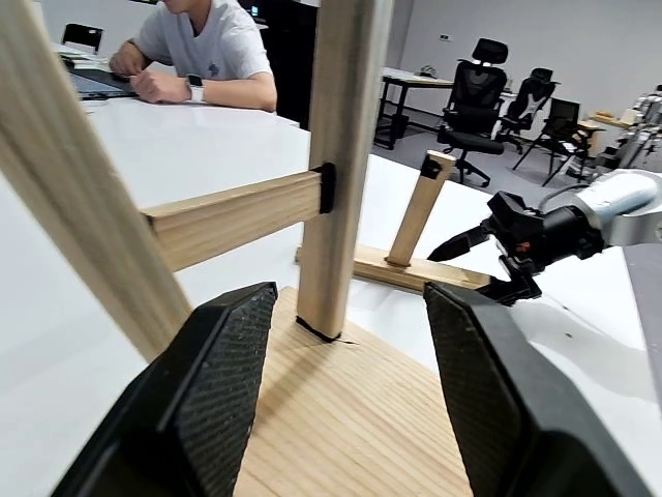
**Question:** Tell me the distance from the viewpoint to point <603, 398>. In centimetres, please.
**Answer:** It's roughly 26.7 centimetres from the lens.

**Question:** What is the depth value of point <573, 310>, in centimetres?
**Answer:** Looks like 36.5 centimetres.

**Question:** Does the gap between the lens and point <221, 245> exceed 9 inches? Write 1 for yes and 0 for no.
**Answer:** 0

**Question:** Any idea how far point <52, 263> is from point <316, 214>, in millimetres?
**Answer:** I'd say 270 millimetres.

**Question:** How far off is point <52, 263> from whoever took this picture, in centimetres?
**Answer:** That's 28.6 centimetres.

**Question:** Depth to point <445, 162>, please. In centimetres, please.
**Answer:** 27.0 centimetres, roughly.

